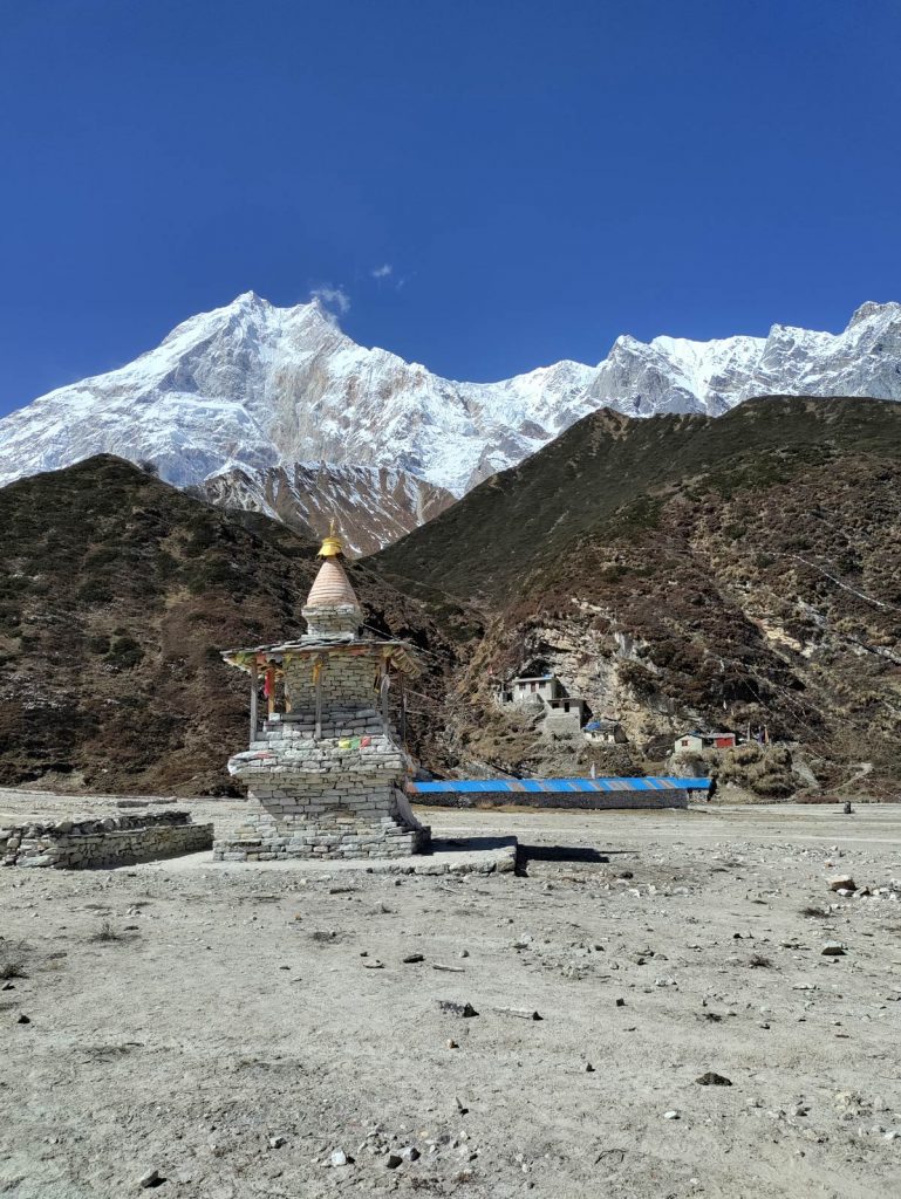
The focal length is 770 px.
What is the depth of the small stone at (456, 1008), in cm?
646.7
